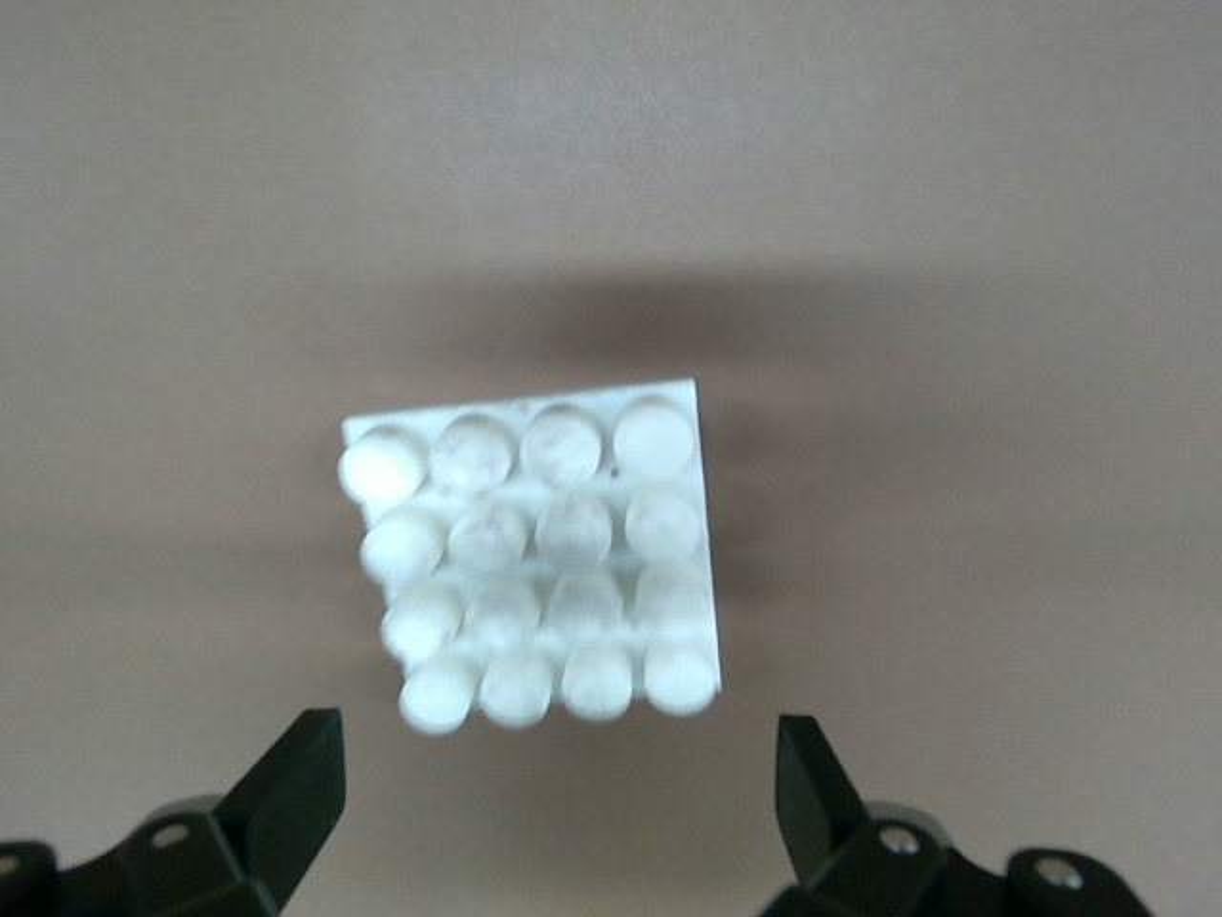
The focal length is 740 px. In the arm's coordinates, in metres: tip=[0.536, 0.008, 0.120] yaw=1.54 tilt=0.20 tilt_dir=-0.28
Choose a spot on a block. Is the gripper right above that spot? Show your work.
Block: at (537, 554)
Going straight down, the gripper lands at: (597, 536)
Offset right in the picture ≈ -0.023 m
Offset up in the picture ≈ -0.011 m
Picture right, in the arm's axes = (cos(yaw), sin(yaw)) = (cos(1.54), sin(1.54)) = (0.031, 1.000)
Picture up, in the arm's axes = (-sin(yaw), cos(yaw)) = (-1.000, 0.031)
Move = offset right × picture right + offset up × picture up = -0.023 × (0.031, 1.000) + (-0.011) × (-1.000, 0.031) = (0.010, -0.023) m
New position = tip + move = (0.536, 0.008) + (0.010, -0.023) = (0.546, -0.015) m
Distance to move = √(0.010² + (-0.023)²) = 0.025 m
Lined up (within 0.02 m)? 0.025 ≥ 0.02, so no
